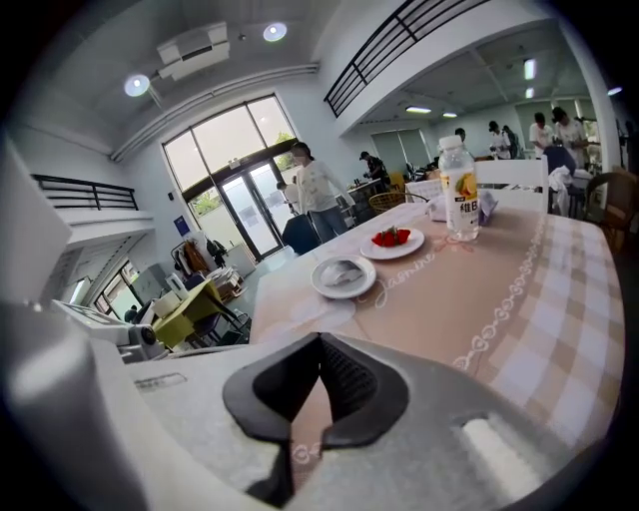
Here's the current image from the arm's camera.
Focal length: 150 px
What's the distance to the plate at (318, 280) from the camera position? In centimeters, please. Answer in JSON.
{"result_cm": 31.6}

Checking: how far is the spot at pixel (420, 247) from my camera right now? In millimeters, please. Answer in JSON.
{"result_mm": 280}

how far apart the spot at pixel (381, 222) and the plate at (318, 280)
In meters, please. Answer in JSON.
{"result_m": 0.331}

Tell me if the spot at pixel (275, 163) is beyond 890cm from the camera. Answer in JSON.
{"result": false}

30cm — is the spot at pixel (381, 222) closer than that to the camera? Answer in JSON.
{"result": false}

